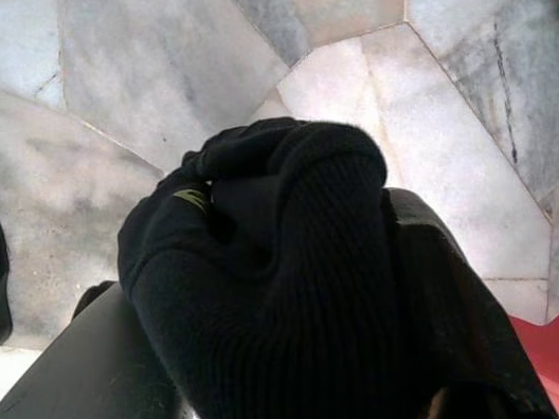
[request] Under 50 cm from the camera, pixel x=25, y=17? Yes or no?
[reply] No.
[request] distance camera pixel x=471, y=23
[reply] 67.1 cm.
[request] Where along the depth axis is pixel x=532, y=288, counting from the camera?
[reply] 71.9 cm.
